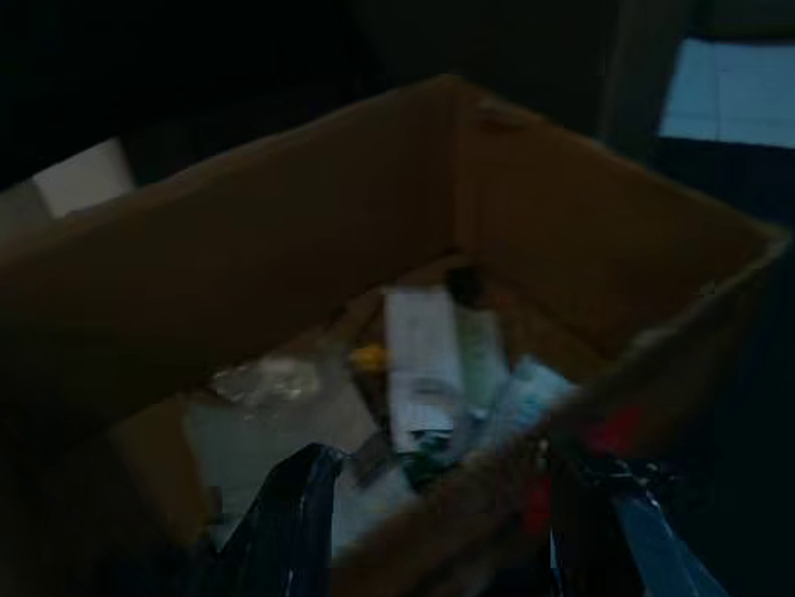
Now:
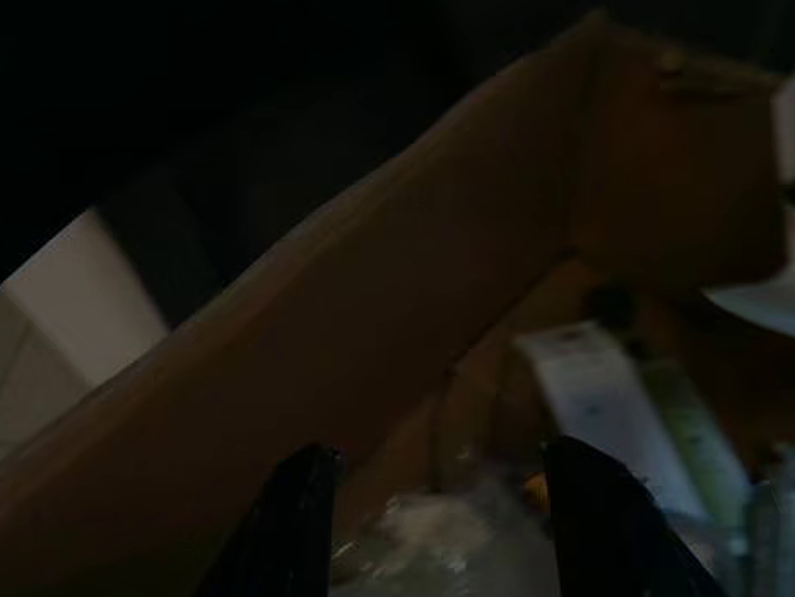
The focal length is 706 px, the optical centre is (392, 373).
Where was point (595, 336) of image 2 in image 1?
[438, 289]
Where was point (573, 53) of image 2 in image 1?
[431, 99]
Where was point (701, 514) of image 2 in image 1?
[462, 390]
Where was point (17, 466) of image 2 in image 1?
[35, 244]
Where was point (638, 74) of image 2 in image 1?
[472, 116]
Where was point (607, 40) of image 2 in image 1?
[454, 93]
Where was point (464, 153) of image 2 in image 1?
[342, 144]
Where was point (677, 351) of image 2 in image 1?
[501, 314]
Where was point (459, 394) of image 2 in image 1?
[343, 319]
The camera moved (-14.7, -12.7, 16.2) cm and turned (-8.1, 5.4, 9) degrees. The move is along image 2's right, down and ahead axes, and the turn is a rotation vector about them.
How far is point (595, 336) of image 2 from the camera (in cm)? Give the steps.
Same point in image 1: (438, 289)
Lens distortion: small
Corrected for the turn = (438, 289) rotated by (8.1, -5.4, -9) degrees = (350, 185)
Parallax in x = 350 - 595 = -245 px
Pixels from centre = 350 - 392 = -42 px
Depth = (focal length * move right - pixels from centre * move ahead) / parallax = (706 * (-14.7) - (-42) * 16.2) / (-245) = (-10378.2 - (-680.4)) / (-245) = -9697.8 / (-245) = 39.6 cm
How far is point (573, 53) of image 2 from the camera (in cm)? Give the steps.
Same point in image 1: (431, 99)
Lens distortion: small
Corrected for the turn = (431, 99) rotated by (8.1, -5.4, -9) degrees = (310, -21)
Parallax in x = 310 - 573 = -263 px
Pixels from centre = 310 - 392 = -82 px
Depth = (focal length * move right - pixels from centre * move ahead) / parallax = (706 * (-14.7) - (-82) * 16.2) / (-263) = (-10378.2 - (-1328.4)) / (-263) = -9049.8 / (-263) = 34.4 cm
